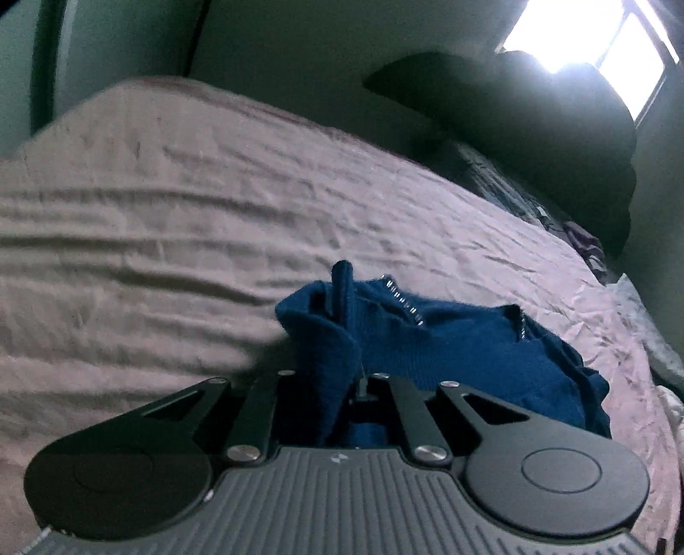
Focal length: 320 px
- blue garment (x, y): <449, 342>
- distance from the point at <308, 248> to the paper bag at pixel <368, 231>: Not in view
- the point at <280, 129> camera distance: 0.407 meters
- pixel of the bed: <171, 213>
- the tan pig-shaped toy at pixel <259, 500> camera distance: Not visible
